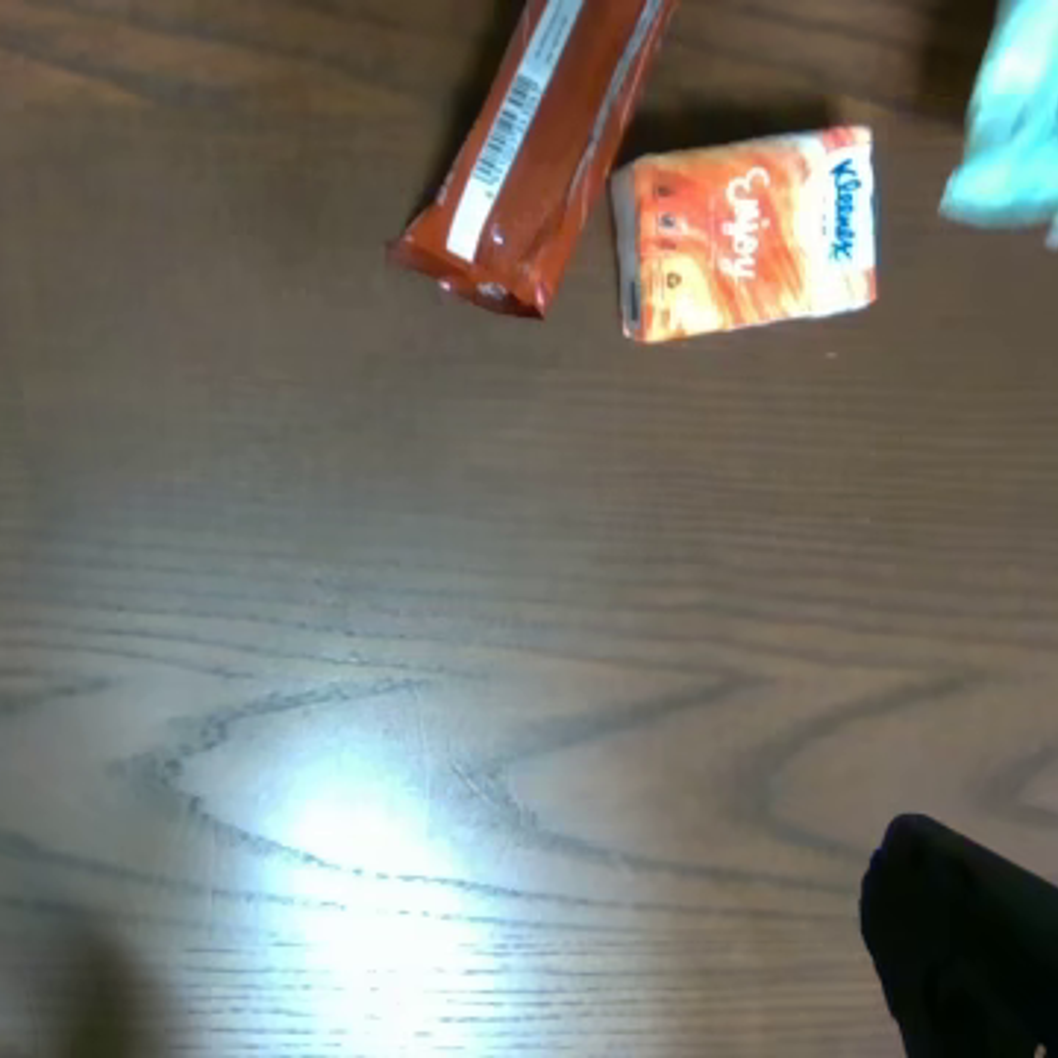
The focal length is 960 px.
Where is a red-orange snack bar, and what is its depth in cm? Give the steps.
Location: (489, 239)
Opposite edges: (483, 110), (606, 166)
Size in pixels = √((606 - 483)² + (166 - 110)²) = 135 px
Physical size ≈ 3.9 cm
Depth = focal length × physical size / size in pixels = 960 × 3.9 / 135 = 27.7 cm
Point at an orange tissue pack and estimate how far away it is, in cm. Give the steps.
Location: (747, 216)
Opposite edges: (621, 253), (874, 215)
Size in pixels = √((874 - 621)² + (253 - 215)²) = 256 px
Physical size ≈ 7.6 cm
Depth = focal length × physical size / size in pixels = 960 × 7.6 / 256 = 28.5 cm
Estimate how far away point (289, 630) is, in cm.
31.8
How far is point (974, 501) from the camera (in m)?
0.330
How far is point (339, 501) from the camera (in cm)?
31.3
